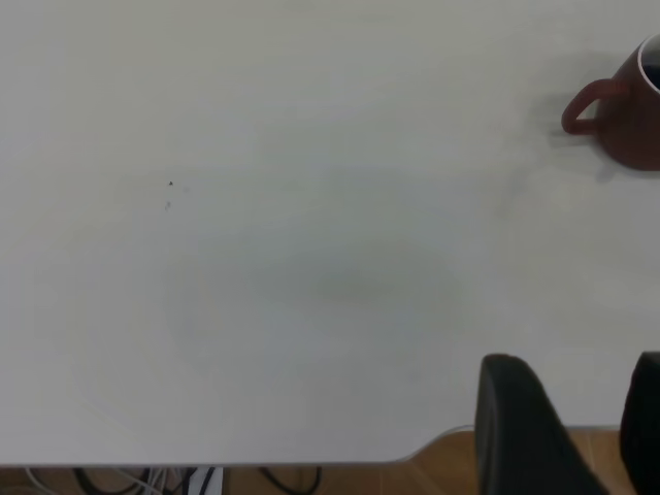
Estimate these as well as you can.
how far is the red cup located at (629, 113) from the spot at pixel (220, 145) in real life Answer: 351 millimeters
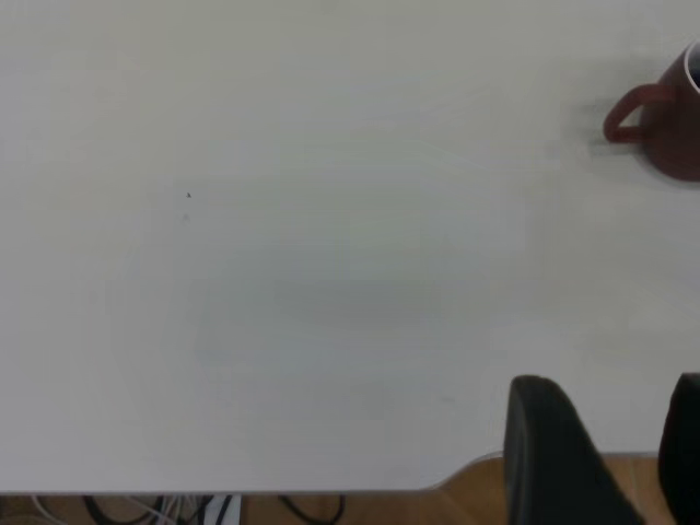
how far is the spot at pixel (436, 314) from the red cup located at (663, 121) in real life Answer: 234 millimeters
